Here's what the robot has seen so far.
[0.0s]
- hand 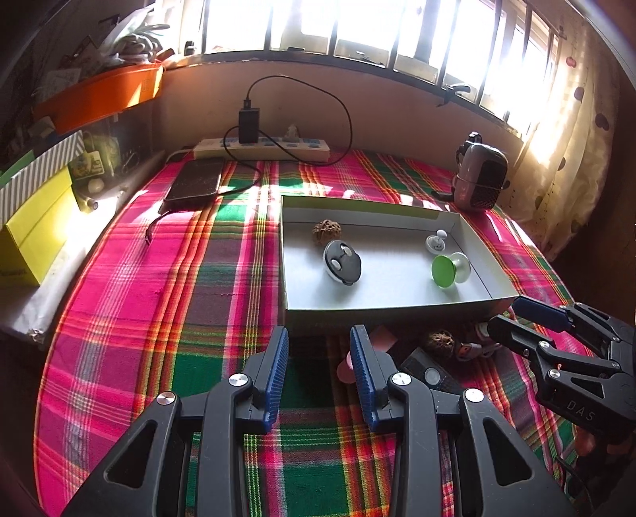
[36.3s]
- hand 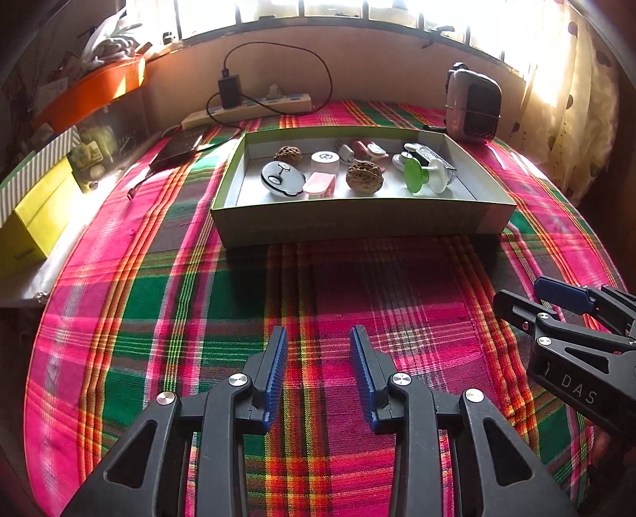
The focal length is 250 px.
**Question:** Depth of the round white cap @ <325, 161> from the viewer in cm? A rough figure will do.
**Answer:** 21 cm

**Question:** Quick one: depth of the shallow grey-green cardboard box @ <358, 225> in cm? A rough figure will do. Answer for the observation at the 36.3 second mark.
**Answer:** 16 cm

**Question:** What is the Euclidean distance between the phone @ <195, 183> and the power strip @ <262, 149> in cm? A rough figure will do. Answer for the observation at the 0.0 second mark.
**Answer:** 15 cm

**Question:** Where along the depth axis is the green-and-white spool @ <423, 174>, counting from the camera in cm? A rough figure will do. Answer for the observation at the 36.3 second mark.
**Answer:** 19 cm

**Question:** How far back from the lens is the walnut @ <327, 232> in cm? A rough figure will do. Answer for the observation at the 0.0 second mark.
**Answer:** 23 cm

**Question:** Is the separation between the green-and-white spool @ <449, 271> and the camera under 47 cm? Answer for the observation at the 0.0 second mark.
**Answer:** yes

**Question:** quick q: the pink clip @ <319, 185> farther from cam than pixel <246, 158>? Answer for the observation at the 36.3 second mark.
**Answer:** no

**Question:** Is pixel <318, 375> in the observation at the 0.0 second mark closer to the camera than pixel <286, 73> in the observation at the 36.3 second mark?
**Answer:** yes

